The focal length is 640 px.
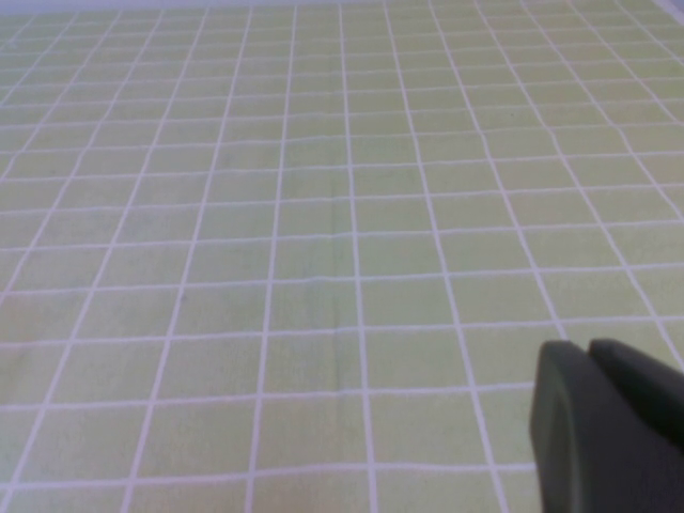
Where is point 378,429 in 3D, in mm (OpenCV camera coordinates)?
(21, 77, 299)

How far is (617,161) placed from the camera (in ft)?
1.598

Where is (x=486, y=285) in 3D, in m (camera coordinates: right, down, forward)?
(0.090, 0.013, 0.377)

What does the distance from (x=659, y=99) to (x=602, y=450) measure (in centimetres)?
57.9

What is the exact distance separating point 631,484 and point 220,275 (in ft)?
1.090

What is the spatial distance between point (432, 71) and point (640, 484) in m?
0.595

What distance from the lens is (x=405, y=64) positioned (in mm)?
635

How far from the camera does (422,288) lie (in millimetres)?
376

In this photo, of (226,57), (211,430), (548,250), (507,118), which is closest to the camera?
(211,430)

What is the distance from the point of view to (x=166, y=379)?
0.324 m

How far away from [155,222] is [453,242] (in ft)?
0.638

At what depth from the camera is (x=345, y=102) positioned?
0.570 m

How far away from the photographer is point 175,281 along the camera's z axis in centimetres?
38.2

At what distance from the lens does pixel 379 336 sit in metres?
0.346

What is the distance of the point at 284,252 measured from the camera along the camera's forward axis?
0.403 m

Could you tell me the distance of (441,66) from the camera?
2.067 ft

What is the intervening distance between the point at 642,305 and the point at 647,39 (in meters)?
0.442

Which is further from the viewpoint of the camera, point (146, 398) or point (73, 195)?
point (73, 195)

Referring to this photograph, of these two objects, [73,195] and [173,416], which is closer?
[173,416]

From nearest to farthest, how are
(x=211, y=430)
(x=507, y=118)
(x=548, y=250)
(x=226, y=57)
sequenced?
(x=211, y=430)
(x=548, y=250)
(x=507, y=118)
(x=226, y=57)

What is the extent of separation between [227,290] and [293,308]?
0.042m

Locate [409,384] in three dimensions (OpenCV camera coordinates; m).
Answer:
(0.038, 0.060, 0.320)
